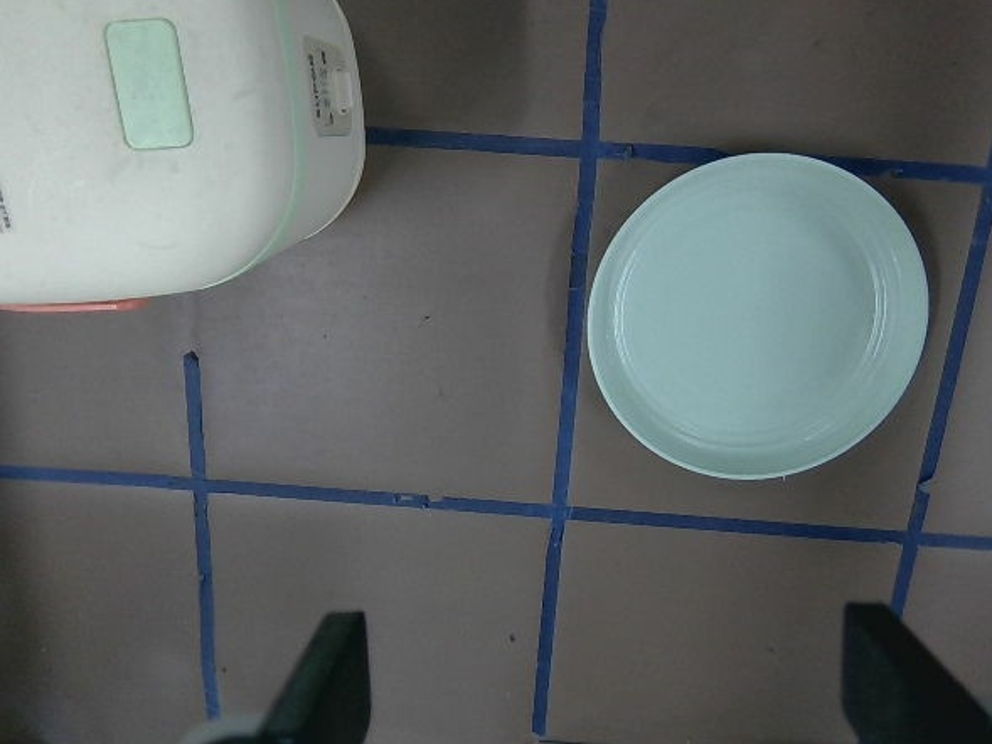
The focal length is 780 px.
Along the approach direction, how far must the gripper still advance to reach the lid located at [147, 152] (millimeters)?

142

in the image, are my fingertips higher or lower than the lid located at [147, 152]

lower

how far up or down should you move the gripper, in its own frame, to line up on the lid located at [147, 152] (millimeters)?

up: 117

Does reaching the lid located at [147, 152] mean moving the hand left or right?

left

